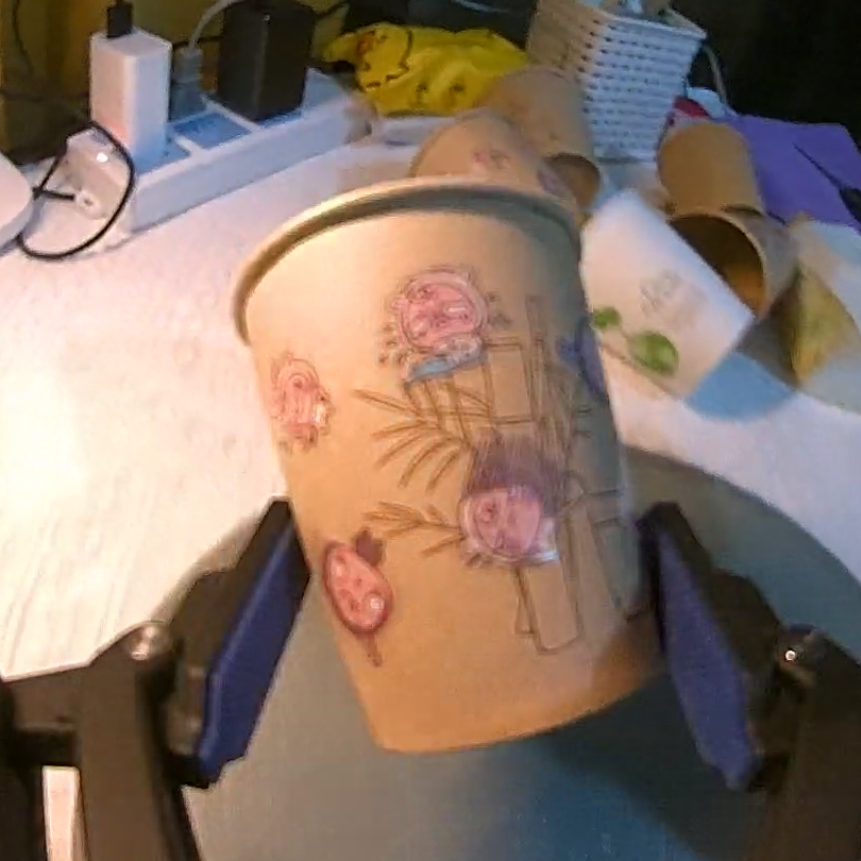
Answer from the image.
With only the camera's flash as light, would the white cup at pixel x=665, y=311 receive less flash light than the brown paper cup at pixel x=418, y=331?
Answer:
Yes.
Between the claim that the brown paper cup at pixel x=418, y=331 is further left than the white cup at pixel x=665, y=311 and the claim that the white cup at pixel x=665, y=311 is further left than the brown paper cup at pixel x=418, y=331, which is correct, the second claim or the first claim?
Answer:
The first claim.
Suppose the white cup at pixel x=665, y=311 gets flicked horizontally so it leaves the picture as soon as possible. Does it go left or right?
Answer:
Right.
